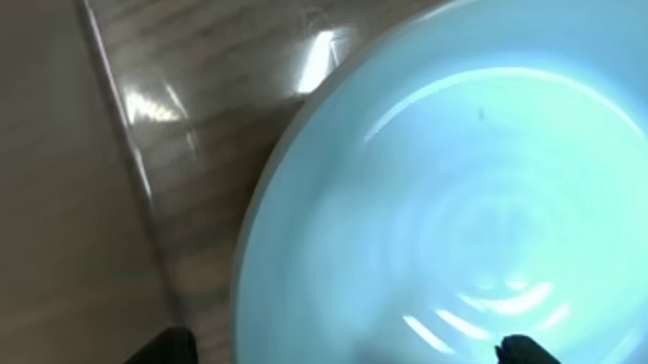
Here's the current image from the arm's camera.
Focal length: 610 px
From the look of it, the point at 632,2 is 11.2 cm from the camera.
The camera's distance to the point at 193,239 comes out to 17.1 cm.
The range from the camera to the point at 154,71 is 16.5 cm.
The distance separating the point at 236,12 and the point at 27,152 is roughly 6.8 cm.
The point at 505,71 appears at a camera distance of 13.8 cm.
Going straight from the point at 505,71 to the point at 596,25 covers 2.4 cm.
